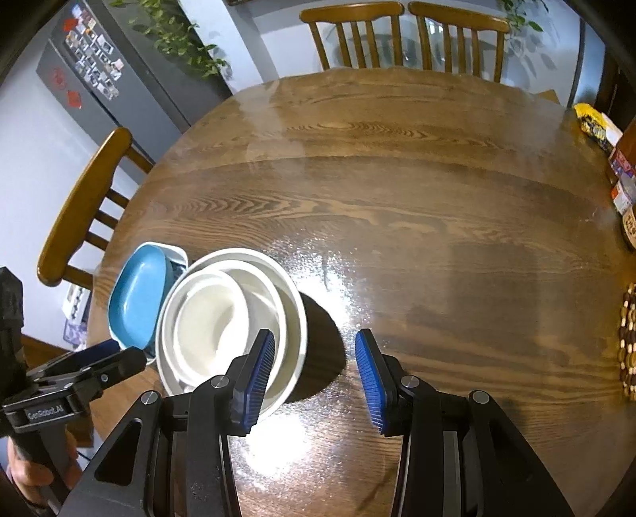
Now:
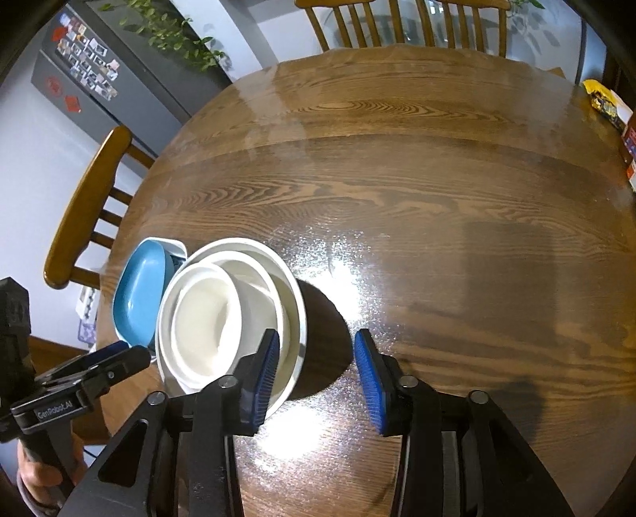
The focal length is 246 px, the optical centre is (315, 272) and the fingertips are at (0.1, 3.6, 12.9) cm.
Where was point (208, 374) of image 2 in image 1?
[206, 375]
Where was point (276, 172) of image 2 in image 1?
[277, 187]
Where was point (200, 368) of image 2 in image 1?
[201, 370]
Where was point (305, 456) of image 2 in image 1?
[298, 457]
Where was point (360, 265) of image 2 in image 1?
[354, 278]
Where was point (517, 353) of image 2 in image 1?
[499, 362]
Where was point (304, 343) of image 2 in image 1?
[304, 349]
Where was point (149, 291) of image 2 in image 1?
[147, 294]
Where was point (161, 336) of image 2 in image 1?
[164, 339]
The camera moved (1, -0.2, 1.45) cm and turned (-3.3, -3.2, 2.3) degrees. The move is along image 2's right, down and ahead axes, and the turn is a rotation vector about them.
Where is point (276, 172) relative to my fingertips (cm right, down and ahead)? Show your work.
Same point in image 1: (277, 187)
Lens distortion: small
Corrected for the turn = (277, 187) rotated by (3.3, 3.2, -2.3) degrees = (287, 173)
Disparity in x = 287 - 276 = 11 px
Pixels from centre = 287 - 315 = -28 px
Depth = (focal length * move right - pixels from centre * move ahead) / disparity = (246 * 1 - (-28) * 1.45) / 11 = (246 - (-40.6)) / 11 = 286.6 / 11 = 26.1 cm
Right of the camera ≈ -4.4 cm
Down from the camera ≈ -11.4 cm
Offset = (right, down, depth) - fingertips = (-4.4, -11.4, 26.1) - (0.1, 3.6, 12.9) = (-4.5, -15.0, 13.2) cm
Between the fingers? no
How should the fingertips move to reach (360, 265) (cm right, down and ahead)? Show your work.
Same point in image 1: (354, 278)
Lens distortion: small
Corrected for the turn = (354, 278) rotated by (3.3, 3.2, -2.3) degrees = (368, 262)
Disparity in x = 368 - 360 = 8 px, too small to triangulate
Estimated depth ≈ 19.7 cm
Right of the camera = (x - centre x) * depth / focal length = (360 - 315) * 19.7 / 246 = 3.6 cm
Down from the camera = (y - centre y) * depth / focal length = (265 - 272) * 19.7 / 246 = -0.6 cm
Offset = (right, down, depth) - fingertips = (3.6, -0.6, 19.7) - (0.1, 3.6, 12.9) = (3.5, -4.2, 6.8) cm
Between the fingers? no
